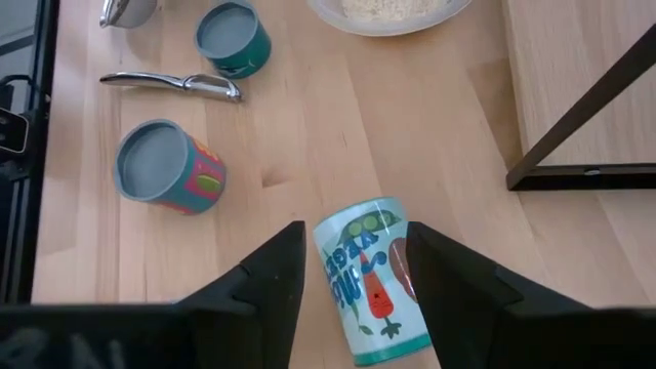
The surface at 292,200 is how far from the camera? Around 27.1cm
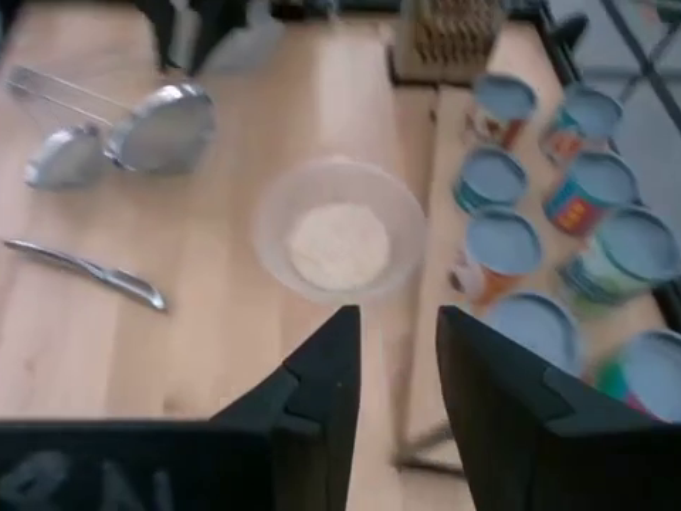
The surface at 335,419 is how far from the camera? Around 7.2cm
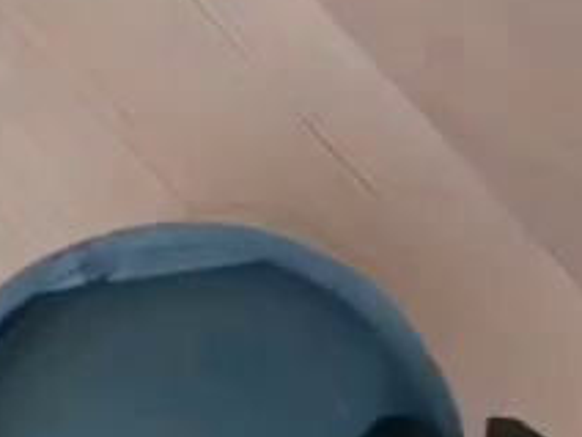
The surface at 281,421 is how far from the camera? Around 10.6cm
